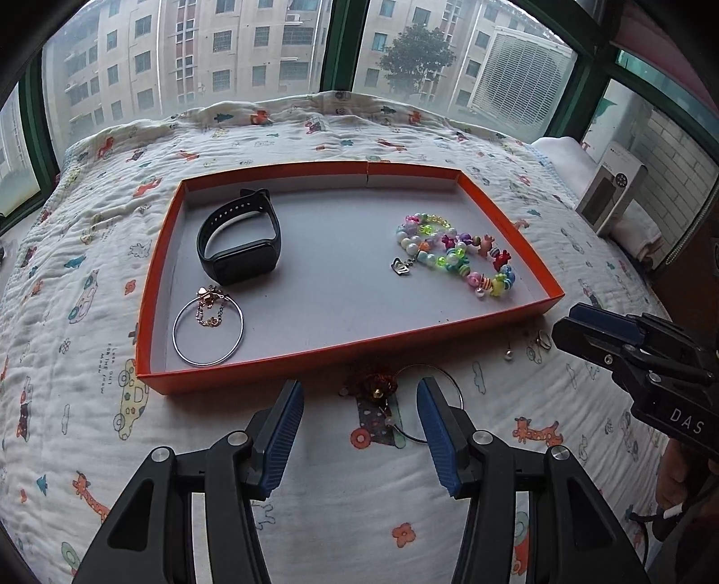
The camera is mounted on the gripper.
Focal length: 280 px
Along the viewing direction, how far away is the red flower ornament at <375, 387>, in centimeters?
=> 14.1 cm or so.
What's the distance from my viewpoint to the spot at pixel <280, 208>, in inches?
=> The camera is 9.0 in from the spot at pixel <280, 208>.
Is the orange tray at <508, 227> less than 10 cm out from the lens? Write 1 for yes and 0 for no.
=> 0
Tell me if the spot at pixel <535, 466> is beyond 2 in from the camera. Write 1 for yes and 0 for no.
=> 1
